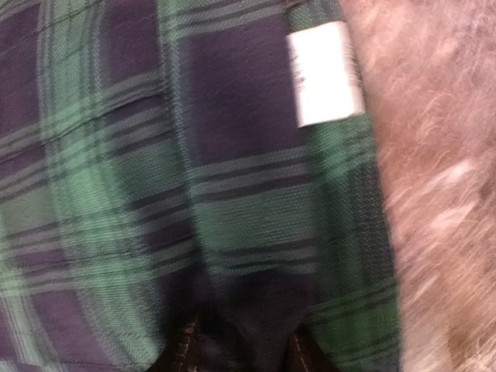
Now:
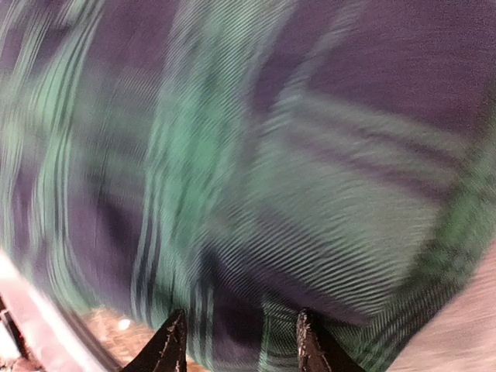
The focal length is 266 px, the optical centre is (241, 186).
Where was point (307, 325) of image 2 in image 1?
on the gripper
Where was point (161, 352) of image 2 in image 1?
on the gripper
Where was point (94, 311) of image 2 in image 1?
out of view
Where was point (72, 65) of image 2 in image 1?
out of view
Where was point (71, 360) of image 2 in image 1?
out of view
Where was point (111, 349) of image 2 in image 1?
out of view
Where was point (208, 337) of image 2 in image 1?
out of view
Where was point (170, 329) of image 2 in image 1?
on the gripper
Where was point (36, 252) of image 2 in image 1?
out of view
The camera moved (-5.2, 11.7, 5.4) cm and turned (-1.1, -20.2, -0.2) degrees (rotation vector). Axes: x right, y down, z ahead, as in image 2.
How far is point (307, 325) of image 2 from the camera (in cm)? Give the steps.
Match in image 1: it moves with the camera, so can't triangulate
Estimated depth ≈ 7.9 cm
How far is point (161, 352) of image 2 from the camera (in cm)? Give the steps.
Match in image 1: it moves with the camera, so can't triangulate
Estimated depth ≈ 6.3 cm
